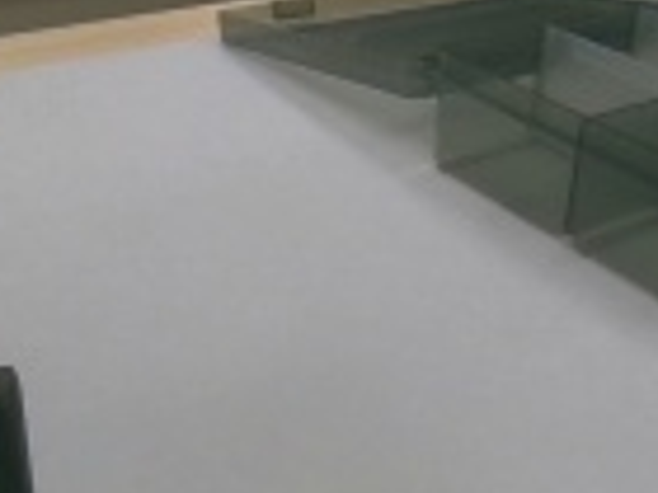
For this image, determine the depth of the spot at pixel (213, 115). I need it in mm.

377 mm

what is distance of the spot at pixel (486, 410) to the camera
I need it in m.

0.235 m

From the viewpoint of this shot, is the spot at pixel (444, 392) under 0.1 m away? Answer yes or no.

no

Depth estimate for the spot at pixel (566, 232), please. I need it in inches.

11.9 in

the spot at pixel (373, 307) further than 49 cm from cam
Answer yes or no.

no

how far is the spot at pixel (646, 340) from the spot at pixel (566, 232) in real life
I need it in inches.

2.0 in

